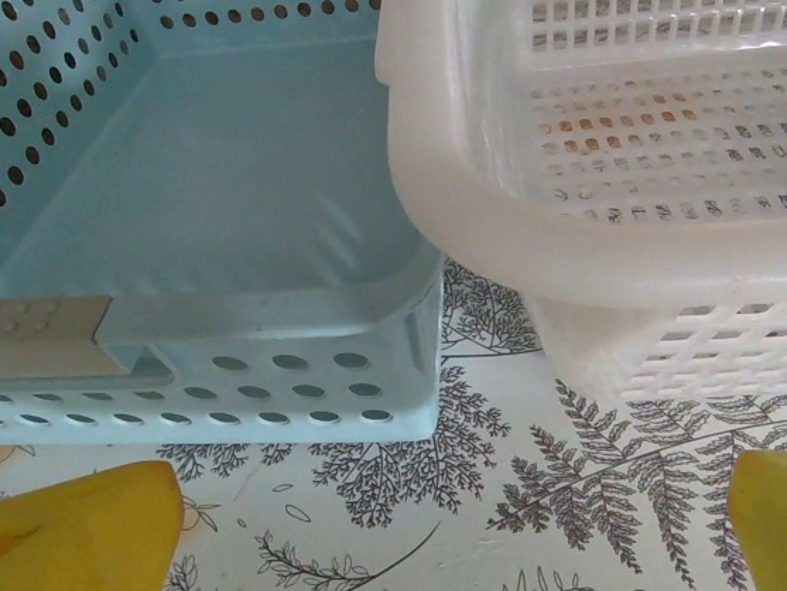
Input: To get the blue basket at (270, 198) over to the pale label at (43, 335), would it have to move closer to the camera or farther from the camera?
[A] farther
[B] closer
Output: B
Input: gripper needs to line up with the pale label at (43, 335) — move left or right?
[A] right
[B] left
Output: B
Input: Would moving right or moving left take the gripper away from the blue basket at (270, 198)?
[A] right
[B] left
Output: A
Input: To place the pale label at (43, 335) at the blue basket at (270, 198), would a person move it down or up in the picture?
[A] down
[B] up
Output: B
